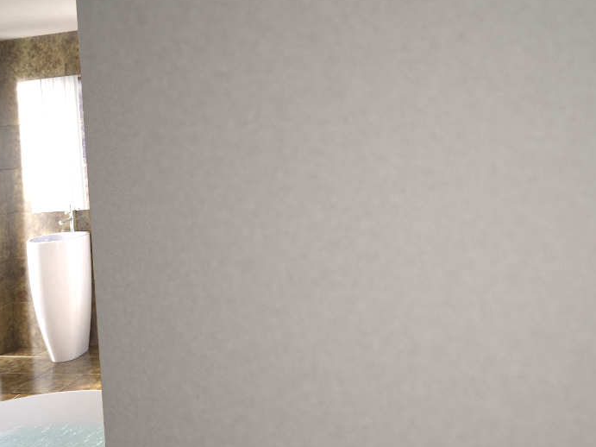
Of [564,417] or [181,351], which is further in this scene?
[181,351]

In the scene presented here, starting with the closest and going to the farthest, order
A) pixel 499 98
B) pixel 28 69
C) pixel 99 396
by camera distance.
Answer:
pixel 499 98
pixel 99 396
pixel 28 69

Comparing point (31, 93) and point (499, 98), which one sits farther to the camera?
point (31, 93)

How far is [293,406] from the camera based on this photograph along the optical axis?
1.59 metres

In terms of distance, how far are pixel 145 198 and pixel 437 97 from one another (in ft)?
2.14

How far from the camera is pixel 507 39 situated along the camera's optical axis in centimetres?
133

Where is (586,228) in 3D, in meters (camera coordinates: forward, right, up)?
(1.36, 0.51, -0.01)

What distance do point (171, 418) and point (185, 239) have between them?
36 centimetres

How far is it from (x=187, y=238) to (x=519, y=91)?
734 mm

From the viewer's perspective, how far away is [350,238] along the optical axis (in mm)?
1495

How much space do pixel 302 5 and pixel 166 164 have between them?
441mm

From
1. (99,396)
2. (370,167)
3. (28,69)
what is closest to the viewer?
(370,167)

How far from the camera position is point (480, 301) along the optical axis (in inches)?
56.7

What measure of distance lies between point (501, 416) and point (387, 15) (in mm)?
757

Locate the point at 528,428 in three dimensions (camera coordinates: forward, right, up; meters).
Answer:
(1.46, 0.41, -0.35)

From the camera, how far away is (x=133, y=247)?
1647 mm

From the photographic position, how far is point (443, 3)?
1354 millimetres

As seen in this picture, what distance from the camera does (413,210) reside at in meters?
1.45

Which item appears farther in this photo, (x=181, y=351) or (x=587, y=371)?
(x=181, y=351)

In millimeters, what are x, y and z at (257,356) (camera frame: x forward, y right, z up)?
(1599, -79, -254)

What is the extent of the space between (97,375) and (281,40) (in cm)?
462

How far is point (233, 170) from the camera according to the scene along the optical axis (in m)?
1.55

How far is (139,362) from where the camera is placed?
1.69 metres
